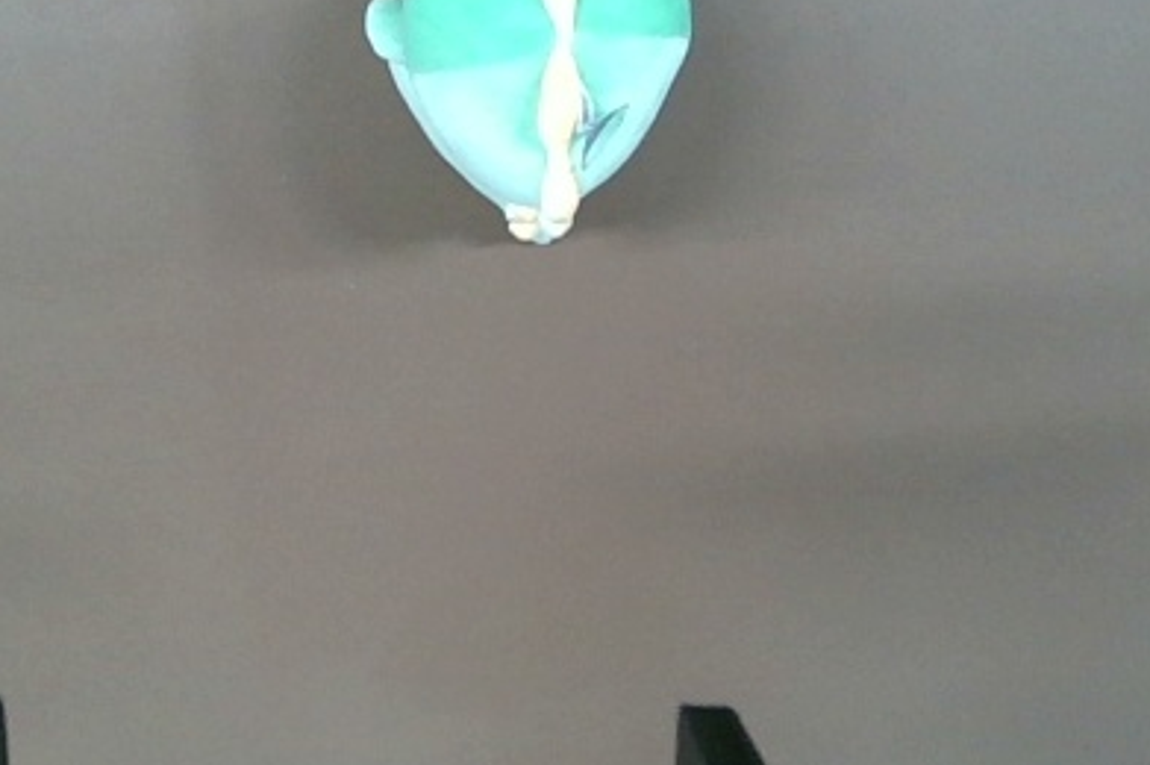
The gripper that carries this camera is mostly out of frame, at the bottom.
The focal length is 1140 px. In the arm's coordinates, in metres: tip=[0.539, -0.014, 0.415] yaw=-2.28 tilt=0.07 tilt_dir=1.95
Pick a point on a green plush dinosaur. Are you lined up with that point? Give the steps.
Green plush dinosaur: pixel (533, 27)
Spot straight below the gripper: (425, 289)
Gap right in the image ~ 0.041 m
Gap up in the image ~ 0.115 m
Image right, in the arm's axes = (cos(yaw), sin(yaw)) = (cos(-2.28), sin(-2.28)) = (-0.651, -0.759)
Image up, in the arm's axes = (-sin(yaw), cos(yaw)) = (0.759, -0.651)
Move = gap right * image right + gap up * image up = 0.041 * (-0.651, -0.759) + 0.115 * (0.759, -0.651) = (0.061, -0.106) m
Goal = tip + move = (0.539, -0.014) + (0.061, -0.106) = (0.600, -0.120) m
Distance to move = sqrt(0.061**2 + (-0.106)**2) = 0.122 m
Lined up (within 0.02 m)? 0.122 >= 0.02, so no
